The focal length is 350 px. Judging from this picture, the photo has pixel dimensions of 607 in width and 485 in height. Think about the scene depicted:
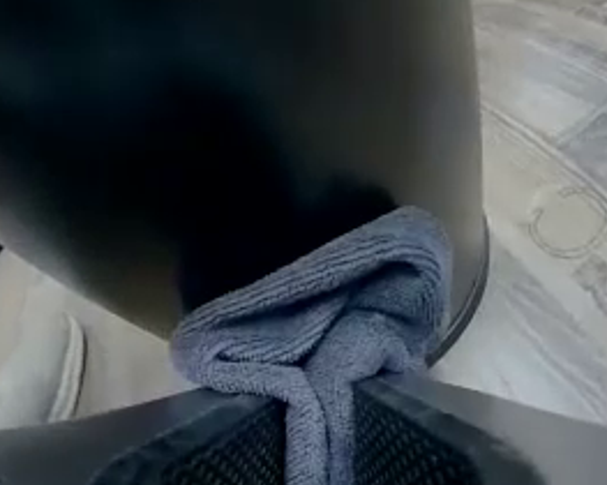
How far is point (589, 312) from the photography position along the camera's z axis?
0.168 metres

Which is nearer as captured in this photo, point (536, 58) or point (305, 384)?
point (305, 384)

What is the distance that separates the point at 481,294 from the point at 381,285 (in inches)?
5.02

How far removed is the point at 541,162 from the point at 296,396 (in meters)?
0.249

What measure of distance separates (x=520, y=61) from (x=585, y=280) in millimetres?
250

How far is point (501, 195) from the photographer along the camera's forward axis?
233 millimetres

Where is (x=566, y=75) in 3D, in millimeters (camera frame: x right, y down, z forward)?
(255, -157, 262)

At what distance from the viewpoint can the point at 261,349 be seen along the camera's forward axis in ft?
0.344

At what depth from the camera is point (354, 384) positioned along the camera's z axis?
105 millimetres

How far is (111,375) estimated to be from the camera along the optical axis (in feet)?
0.959

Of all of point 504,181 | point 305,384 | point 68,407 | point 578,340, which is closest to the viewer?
point 305,384

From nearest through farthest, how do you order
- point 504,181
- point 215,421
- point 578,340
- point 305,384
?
point 215,421 → point 305,384 → point 578,340 → point 504,181

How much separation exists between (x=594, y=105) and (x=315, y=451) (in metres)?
0.335

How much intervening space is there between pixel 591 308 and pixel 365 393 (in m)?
0.164

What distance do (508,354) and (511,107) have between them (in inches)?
8.65

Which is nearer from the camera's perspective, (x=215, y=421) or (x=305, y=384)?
(x=215, y=421)

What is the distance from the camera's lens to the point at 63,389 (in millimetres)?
283

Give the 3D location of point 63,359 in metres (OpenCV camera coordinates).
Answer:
(-0.228, 0.115, 0.297)

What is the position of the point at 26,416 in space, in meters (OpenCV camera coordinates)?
(-0.236, 0.154, 0.246)

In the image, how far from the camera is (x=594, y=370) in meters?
0.153

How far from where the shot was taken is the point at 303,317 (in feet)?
0.351

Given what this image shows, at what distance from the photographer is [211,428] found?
0.246 ft
